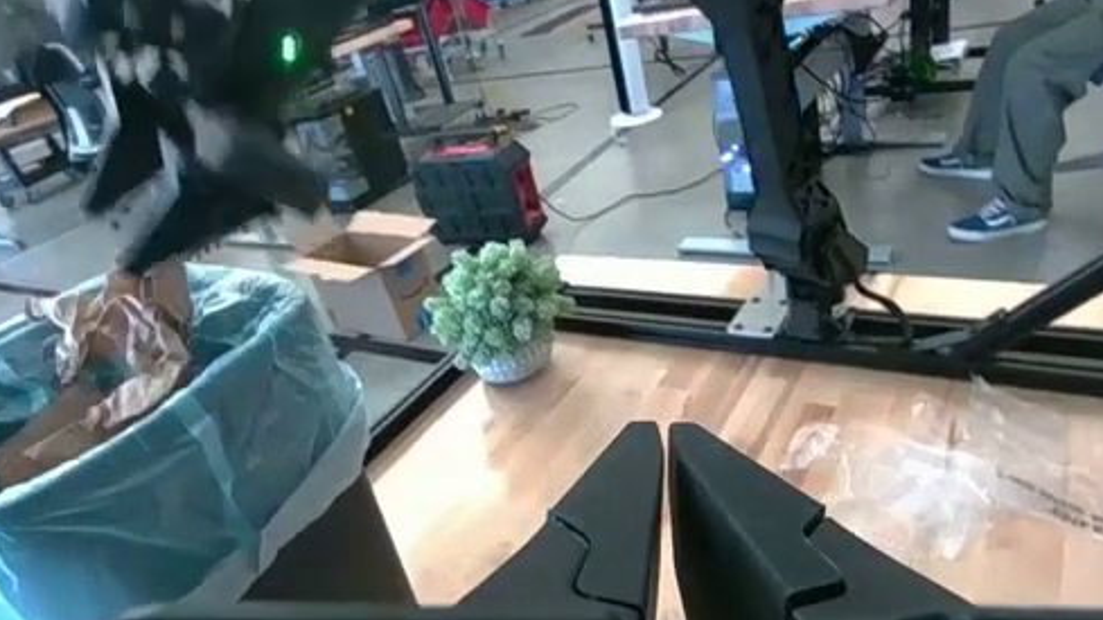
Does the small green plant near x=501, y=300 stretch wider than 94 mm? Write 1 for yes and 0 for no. 1
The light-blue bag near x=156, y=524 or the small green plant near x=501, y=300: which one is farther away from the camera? the small green plant
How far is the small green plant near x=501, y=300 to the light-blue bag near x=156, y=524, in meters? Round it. approx 0.44 m
